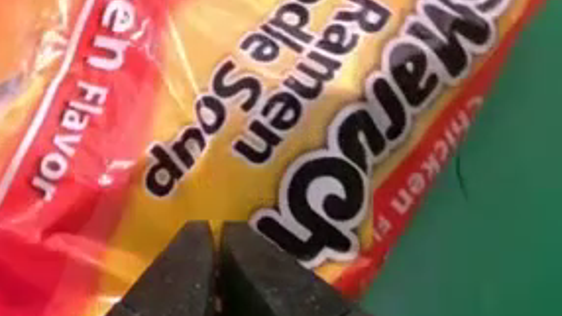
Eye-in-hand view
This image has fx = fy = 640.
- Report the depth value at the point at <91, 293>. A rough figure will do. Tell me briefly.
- Close to 4 in.
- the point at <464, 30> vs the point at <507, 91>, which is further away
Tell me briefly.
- Farther: the point at <507, 91>
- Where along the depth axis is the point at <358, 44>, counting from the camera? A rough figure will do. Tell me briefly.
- Maybe 5 in.
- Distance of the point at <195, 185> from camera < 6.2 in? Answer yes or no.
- Yes.
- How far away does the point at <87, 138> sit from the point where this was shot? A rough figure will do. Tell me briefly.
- The point at <87, 138> sits about 4 in away.
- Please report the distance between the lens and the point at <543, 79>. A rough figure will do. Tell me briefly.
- 6 in from the camera.
